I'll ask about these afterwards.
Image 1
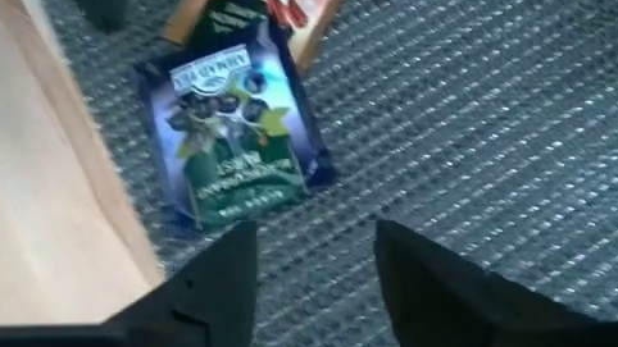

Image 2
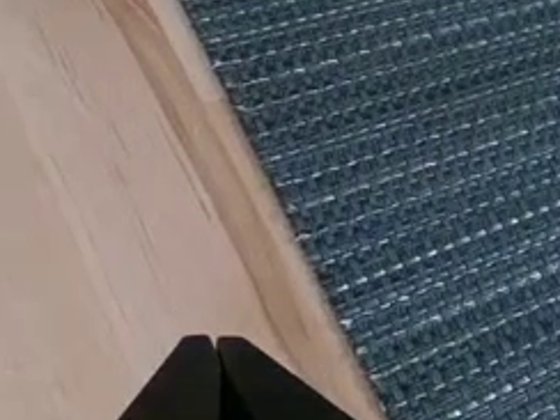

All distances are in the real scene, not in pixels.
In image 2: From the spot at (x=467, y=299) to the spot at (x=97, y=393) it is 90 millimetres.
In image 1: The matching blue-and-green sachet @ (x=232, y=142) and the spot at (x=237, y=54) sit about 38 millimetres from each other.
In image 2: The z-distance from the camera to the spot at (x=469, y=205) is 200 millimetres.
